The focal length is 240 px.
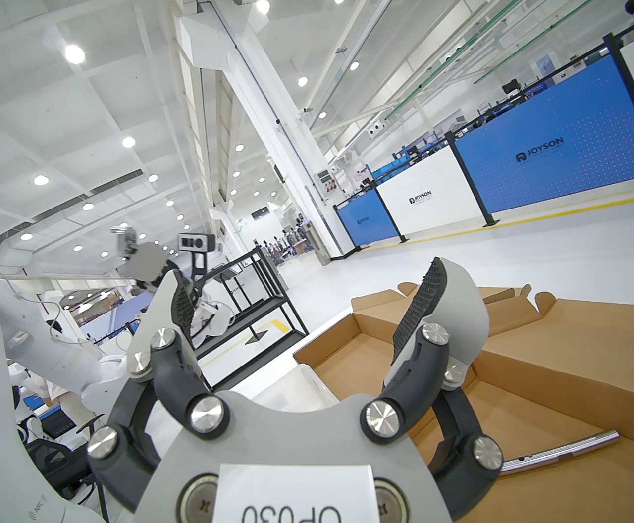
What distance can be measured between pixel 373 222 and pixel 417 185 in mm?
810

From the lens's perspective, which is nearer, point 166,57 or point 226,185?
point 166,57

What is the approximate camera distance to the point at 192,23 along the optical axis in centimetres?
231.8

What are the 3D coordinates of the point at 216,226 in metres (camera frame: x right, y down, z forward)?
(-2.143, -0.567, 5.601)

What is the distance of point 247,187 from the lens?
5397mm

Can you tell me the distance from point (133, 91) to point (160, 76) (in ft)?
1.364

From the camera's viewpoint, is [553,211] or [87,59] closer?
[553,211]

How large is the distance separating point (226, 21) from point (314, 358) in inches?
141.05

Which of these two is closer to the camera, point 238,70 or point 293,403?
point 293,403

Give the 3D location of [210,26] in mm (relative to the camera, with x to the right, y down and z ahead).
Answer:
(-1042, -2406, 2445)

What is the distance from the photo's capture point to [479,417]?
319 millimetres

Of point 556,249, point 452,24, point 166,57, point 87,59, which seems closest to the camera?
point 556,249

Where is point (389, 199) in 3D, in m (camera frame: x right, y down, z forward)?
(1.089, -0.694, 3.236)

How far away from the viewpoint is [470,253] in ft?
7.027

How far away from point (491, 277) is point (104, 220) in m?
6.148

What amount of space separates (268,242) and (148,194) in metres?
2.618

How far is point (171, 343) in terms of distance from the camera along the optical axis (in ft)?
0.249

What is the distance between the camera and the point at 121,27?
2.381 meters

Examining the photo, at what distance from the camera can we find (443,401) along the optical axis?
76mm

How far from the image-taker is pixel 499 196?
229.2 cm

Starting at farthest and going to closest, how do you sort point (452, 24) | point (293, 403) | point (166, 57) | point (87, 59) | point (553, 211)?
point (452, 24) → point (166, 57) → point (87, 59) → point (553, 211) → point (293, 403)

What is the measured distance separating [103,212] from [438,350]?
19.757 ft

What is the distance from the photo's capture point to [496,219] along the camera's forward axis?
246.6 cm
